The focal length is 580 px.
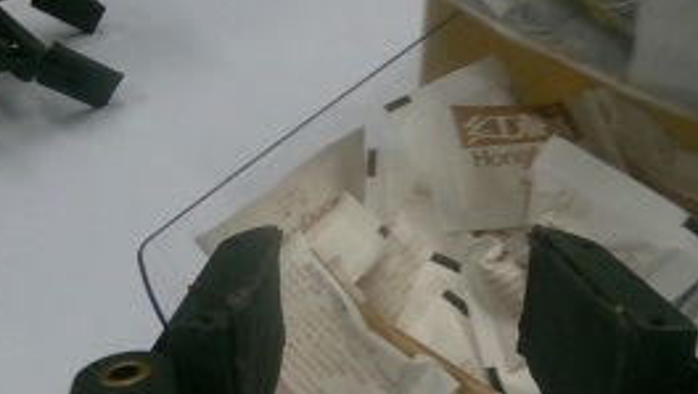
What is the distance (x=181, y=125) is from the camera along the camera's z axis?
0.311m

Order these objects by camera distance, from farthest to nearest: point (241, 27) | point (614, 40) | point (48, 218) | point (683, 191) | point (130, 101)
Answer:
1. point (241, 27)
2. point (130, 101)
3. point (48, 218)
4. point (683, 191)
5. point (614, 40)

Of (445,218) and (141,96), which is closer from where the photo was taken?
(445,218)

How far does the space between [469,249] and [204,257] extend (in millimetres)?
82

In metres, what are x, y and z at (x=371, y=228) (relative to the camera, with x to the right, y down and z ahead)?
(0.007, 0.010, 0.176)

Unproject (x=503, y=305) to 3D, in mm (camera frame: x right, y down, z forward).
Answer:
(41, 29, 150)

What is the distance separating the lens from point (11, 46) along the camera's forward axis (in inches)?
11.30

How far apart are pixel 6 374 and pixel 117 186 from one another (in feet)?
0.331

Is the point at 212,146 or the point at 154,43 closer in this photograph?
the point at 212,146

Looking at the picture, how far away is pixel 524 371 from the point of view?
14.8cm

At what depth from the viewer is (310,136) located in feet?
0.626

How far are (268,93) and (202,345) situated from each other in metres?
0.275

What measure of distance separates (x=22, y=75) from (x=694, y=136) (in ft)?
0.975

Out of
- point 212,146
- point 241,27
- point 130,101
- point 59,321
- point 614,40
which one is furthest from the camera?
point 241,27

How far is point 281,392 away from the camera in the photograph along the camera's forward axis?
15.3 centimetres

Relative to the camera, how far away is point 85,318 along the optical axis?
223 mm

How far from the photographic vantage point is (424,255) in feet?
0.567

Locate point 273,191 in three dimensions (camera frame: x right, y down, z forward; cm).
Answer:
(-2.5, -0.2, 18.9)

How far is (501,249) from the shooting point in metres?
0.153

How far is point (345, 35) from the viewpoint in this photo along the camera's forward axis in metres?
0.377

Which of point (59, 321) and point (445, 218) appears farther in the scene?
point (59, 321)

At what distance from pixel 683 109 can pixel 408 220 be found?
81 millimetres

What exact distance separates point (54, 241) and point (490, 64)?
198mm
